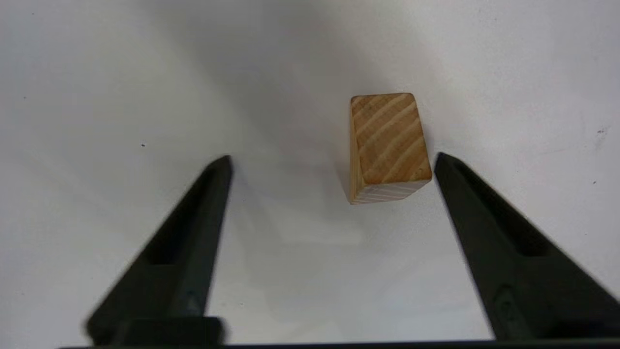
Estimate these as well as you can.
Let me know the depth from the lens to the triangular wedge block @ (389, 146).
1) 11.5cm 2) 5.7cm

1

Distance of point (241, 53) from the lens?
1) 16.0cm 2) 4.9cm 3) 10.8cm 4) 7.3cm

3

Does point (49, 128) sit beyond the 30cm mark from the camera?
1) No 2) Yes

1

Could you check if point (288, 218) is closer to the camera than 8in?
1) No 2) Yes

2

